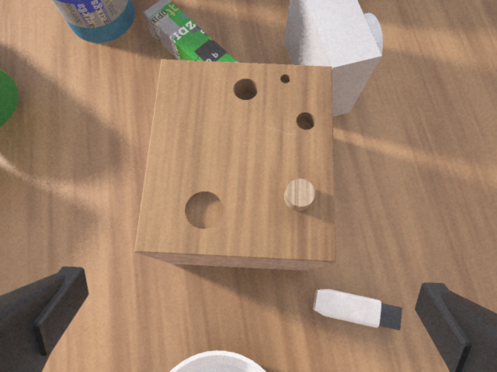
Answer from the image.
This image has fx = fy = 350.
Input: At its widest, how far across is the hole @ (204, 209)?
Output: 1.6 centimeters
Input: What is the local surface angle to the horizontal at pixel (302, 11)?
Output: 90 degrees
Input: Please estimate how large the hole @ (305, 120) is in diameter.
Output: 0.9 centimeters
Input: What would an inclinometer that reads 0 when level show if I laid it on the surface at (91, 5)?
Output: 90 degrees
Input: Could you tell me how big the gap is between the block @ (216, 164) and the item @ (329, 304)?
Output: 1.1 centimeters
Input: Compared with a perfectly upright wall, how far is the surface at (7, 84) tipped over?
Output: 0 degrees
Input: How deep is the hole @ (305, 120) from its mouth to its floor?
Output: 0.8 centimeters
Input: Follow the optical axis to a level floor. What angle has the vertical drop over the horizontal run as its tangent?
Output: 74 degrees
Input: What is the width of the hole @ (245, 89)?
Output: 1.1 centimeters
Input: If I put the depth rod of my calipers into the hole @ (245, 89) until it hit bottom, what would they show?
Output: 1.2 centimeters
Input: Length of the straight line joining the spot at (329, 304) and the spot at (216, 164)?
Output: 10.2 centimeters
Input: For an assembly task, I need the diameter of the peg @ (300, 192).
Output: 1.1 centimeters
